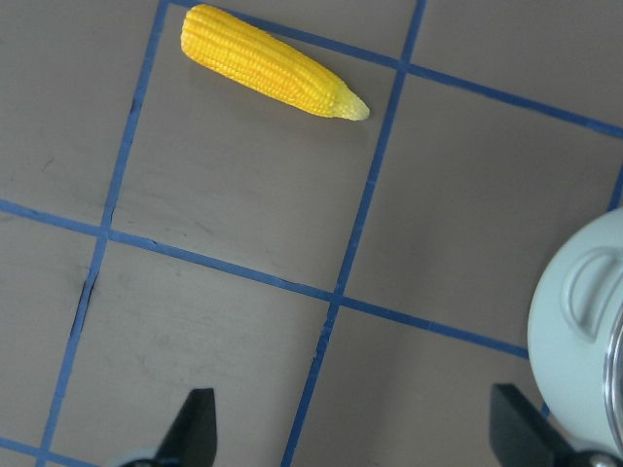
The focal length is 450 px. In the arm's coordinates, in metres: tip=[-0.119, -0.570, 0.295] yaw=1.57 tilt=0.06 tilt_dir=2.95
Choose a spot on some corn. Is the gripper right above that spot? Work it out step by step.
Corn: at (219, 41)
Where the gripper would land: (323, 278)
Offset right in the picture: about -0.089 m
Offset up in the picture: about 0.216 m
Picture right, in the arm's axes = (cos(yaw), sin(yaw)) = (cos(1.57), sin(1.57)) = (0.001, 1.000)
Picture up, in the arm's axes = (-sin(yaw), cos(yaw)) = (-1.000, 0.001)
Move = offset right * picture right + offset up * picture up = -0.089 * (0.001, 1.000) + 0.216 * (-1.000, 0.001) = (-0.216, -0.089) m
Target = tip + move = (-0.119, -0.570) + (-0.216, -0.089) = (-0.335, -0.659) m
Length of the move = sqrt((-0.216)^2 + (-0.089)^2) = 0.234 m
Lined up (within 0.02 m)? 0.234 >= 0.02, so no
